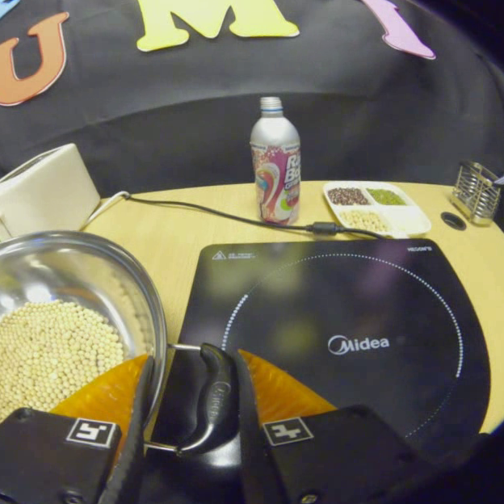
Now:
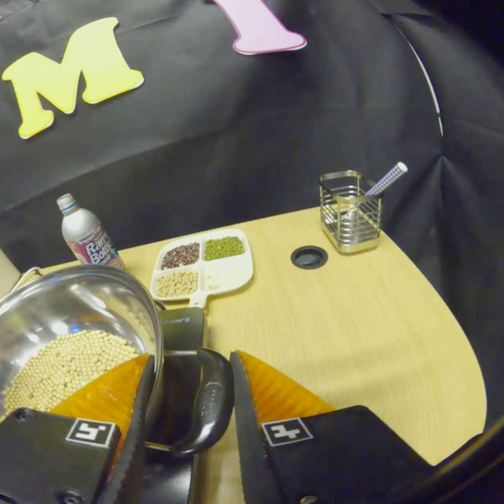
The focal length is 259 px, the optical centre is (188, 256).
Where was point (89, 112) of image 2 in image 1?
[231, 44]
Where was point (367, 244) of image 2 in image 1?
[486, 220]
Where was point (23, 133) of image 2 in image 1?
[142, 45]
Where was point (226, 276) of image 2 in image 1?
[404, 221]
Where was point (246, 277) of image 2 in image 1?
[425, 225]
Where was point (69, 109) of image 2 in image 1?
[211, 34]
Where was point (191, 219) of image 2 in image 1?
[322, 167]
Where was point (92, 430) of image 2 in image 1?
on the gripper
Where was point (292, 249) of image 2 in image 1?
[439, 212]
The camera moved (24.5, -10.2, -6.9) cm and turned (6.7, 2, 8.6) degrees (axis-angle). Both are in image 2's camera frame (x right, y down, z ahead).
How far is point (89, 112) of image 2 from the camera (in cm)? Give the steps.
In image 1: (231, 44)
Lens distortion: too large to triangulate
Depth by eye ≈ 49.2 cm
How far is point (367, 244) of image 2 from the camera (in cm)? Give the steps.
In image 1: (486, 220)
Lens distortion: too large to triangulate
Depth by eye ≈ 30.2 cm
